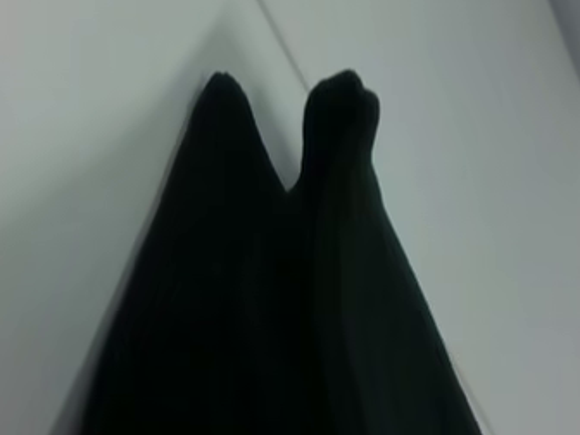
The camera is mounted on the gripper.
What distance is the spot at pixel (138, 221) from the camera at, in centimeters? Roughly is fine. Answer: 24 centimeters
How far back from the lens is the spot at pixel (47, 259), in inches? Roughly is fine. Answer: 8 inches
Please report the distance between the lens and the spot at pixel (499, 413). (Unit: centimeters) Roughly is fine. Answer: 46 centimeters
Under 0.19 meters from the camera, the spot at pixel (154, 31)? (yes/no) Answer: no
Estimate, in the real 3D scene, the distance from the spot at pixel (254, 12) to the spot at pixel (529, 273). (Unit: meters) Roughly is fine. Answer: 0.30 meters
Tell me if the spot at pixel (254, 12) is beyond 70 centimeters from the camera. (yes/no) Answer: no
